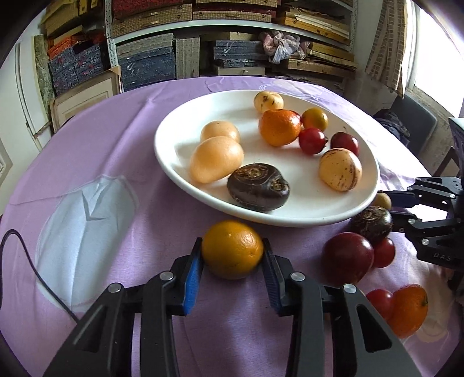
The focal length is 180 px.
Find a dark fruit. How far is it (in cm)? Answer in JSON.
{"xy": [258, 186], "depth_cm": 12.7}
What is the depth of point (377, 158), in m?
0.220
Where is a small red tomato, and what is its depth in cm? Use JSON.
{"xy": [311, 139], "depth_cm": 17.8}
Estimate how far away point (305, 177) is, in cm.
17.1
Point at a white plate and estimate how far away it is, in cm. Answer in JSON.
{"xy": [313, 203], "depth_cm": 14.8}
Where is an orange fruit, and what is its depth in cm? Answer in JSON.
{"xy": [232, 248], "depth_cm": 9.7}
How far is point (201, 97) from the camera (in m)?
0.233
